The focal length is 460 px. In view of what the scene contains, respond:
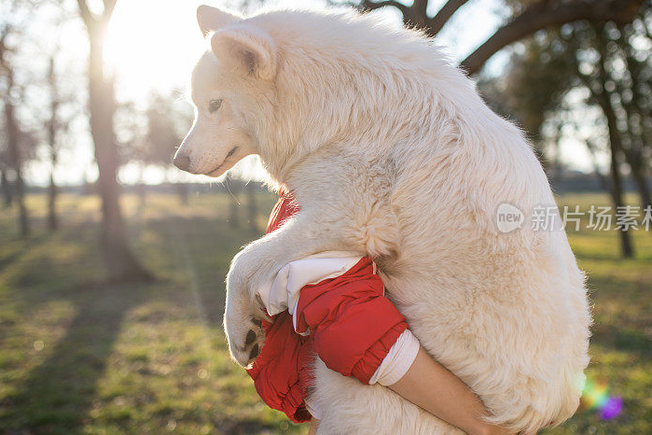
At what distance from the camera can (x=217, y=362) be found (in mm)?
7562

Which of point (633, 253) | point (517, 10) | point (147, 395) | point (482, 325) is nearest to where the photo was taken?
point (482, 325)

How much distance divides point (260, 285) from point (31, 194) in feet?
284

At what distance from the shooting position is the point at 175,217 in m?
34.6

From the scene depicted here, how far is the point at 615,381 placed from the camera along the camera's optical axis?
669cm

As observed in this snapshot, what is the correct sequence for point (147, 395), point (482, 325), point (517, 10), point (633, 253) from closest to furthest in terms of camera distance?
point (482, 325), point (147, 395), point (517, 10), point (633, 253)

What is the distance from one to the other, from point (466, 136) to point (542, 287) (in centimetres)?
56

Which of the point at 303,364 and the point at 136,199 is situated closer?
the point at 303,364

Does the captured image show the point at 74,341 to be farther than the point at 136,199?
No

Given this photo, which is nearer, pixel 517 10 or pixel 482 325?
pixel 482 325

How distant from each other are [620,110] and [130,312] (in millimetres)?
16666

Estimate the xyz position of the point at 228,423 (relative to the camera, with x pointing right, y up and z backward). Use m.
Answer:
(-1.21, -2.54, -5.63)

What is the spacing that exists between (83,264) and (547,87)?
17.0 m

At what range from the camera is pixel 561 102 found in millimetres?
15523

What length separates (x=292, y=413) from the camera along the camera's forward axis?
180 centimetres

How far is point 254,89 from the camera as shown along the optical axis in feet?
6.49

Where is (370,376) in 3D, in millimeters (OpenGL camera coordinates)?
(138, -490, -1401)

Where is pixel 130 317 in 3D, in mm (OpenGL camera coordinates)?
(-4283, -2193, -9999)

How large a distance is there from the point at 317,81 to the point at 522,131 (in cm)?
88

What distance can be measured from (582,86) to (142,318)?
50.1 feet

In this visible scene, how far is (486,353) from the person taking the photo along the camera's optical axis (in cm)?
147

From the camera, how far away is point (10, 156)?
2207 centimetres

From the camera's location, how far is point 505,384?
1.48 m
